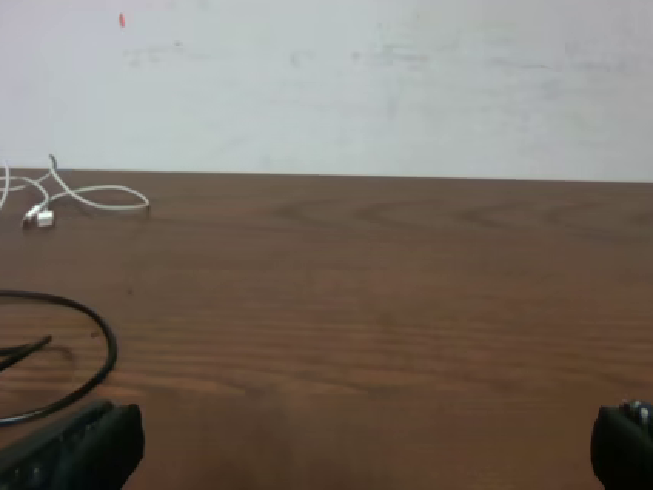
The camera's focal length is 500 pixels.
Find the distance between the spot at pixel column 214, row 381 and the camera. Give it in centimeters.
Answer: 32.7
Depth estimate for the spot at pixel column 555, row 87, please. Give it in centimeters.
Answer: 56.3
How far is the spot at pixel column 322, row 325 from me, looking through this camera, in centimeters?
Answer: 37.4
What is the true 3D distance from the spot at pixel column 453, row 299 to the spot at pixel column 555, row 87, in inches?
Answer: 12.7
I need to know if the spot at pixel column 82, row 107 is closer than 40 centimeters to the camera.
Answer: no
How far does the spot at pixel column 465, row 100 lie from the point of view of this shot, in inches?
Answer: 22.6
